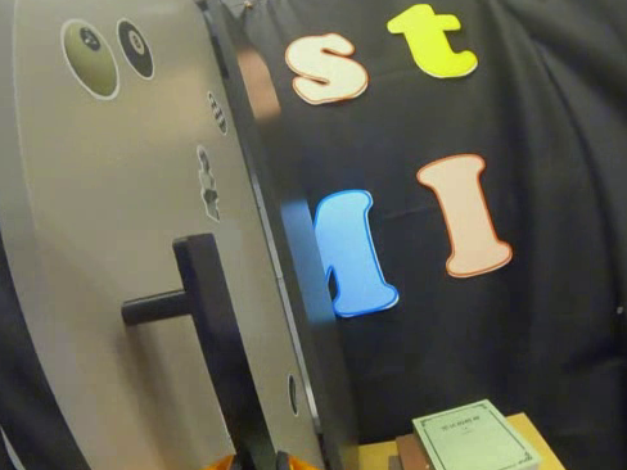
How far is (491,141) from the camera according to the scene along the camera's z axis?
3.002ft

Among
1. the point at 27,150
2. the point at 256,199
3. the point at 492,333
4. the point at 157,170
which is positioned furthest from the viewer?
the point at 492,333

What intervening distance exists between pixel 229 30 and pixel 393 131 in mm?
582

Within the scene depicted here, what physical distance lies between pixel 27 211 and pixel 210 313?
6.2 cm

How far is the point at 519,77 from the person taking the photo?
35.30 inches

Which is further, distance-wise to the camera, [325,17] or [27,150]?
[325,17]

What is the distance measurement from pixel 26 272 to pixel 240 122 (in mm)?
351

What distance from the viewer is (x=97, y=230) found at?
0.12 m

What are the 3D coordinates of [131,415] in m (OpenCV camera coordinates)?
(-0.056, 0.063, 0.108)

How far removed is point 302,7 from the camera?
3.217 feet

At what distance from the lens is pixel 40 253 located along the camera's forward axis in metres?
0.09

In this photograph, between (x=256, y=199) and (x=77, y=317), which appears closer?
(x=77, y=317)

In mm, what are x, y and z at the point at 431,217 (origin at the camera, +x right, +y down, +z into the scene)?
(268, -50, 912)

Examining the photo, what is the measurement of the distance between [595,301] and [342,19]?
1.02 meters

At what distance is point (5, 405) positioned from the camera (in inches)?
27.50

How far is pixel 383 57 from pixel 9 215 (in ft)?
3.44

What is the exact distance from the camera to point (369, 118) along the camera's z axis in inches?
37.04

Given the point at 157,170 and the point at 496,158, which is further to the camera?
the point at 496,158

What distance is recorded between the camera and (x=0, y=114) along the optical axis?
0.299 ft

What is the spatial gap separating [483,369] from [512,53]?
915mm

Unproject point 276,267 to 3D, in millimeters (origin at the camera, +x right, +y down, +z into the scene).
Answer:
(-37, 37, 412)

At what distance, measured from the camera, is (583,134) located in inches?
32.11

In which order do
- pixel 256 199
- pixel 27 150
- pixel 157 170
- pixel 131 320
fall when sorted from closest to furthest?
pixel 27 150 → pixel 131 320 → pixel 157 170 → pixel 256 199
